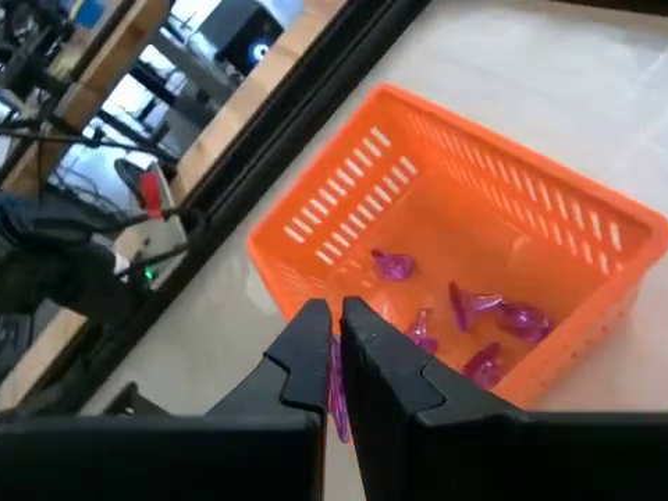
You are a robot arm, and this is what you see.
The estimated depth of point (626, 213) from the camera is 13.5 cm.
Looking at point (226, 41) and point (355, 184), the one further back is point (226, 41).
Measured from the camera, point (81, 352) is 41.2 cm away.
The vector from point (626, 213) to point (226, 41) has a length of 173.5 cm.
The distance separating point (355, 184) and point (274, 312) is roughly 10.4 cm.
